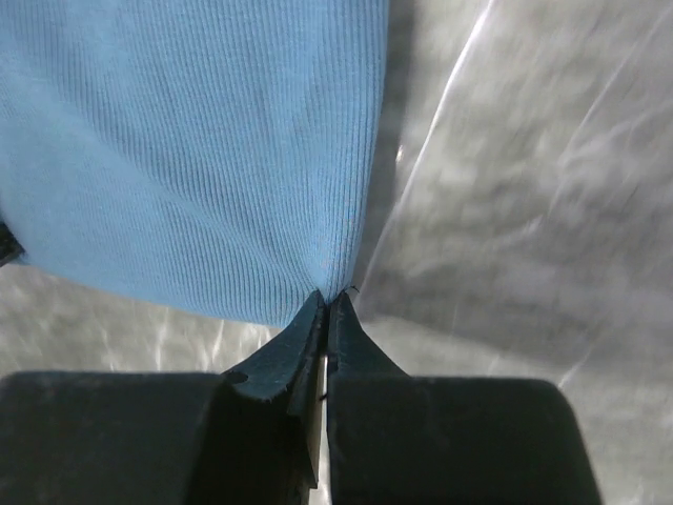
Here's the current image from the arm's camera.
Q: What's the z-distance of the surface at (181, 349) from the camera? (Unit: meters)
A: 0.211
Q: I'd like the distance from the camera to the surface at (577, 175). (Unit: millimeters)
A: 109
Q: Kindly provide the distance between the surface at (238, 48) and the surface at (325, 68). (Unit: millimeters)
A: 28
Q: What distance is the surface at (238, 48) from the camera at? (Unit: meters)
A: 0.119
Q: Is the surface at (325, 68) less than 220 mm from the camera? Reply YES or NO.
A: YES
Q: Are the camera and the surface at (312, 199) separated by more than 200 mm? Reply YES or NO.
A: NO
